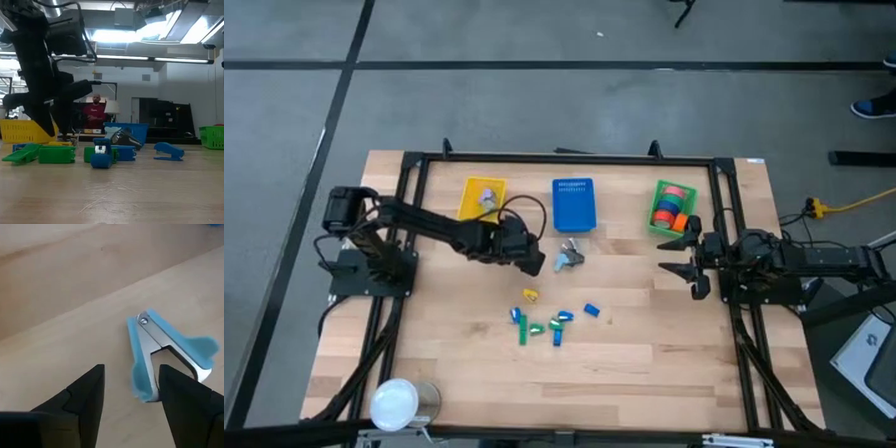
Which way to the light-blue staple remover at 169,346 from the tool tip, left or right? Right.
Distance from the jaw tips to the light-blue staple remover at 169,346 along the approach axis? 1.8 centimeters.
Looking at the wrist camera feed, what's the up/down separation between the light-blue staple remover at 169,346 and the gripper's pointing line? 0.9 centimeters up.
